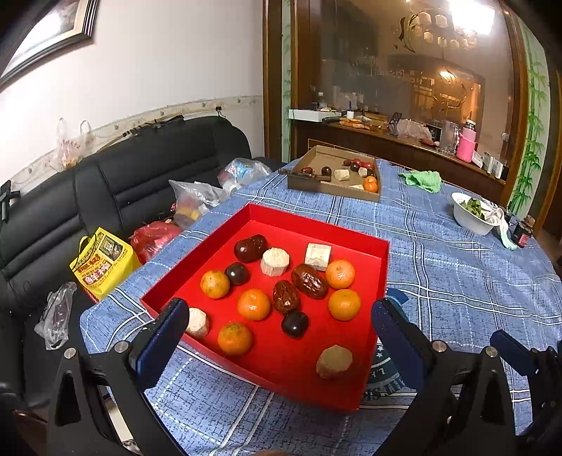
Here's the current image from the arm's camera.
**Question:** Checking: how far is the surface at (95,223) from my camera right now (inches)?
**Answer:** Its depth is about 27.6 in.

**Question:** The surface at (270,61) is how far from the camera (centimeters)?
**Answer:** Maybe 107.1 cm.

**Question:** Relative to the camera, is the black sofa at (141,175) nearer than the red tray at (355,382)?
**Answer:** Nope.

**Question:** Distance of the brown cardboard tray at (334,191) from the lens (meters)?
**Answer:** I'd estimate 0.427 m.

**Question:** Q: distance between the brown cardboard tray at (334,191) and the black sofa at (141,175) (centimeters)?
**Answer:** approx 91.3 cm

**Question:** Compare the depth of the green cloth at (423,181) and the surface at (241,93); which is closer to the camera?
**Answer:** Closer: the green cloth at (423,181)

